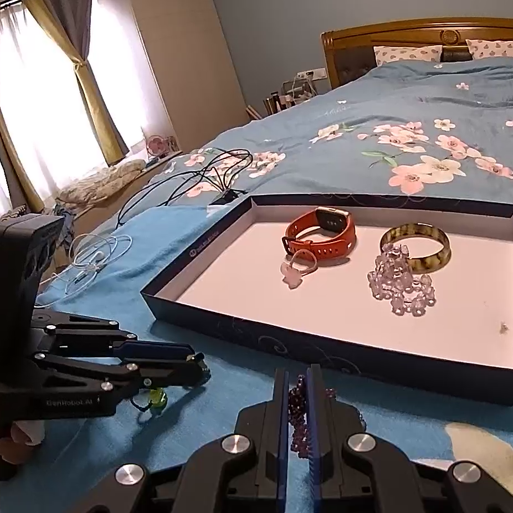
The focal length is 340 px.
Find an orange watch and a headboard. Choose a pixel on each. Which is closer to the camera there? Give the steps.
Orange watch: pixel (324, 217), depth ~ 33.5 cm
Headboard: pixel (340, 47), depth ~ 189.1 cm
Depths: 33.5 < 189.1
Answer: orange watch
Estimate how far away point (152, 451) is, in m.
0.190
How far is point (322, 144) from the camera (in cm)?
73.4
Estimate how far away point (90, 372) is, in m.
0.166
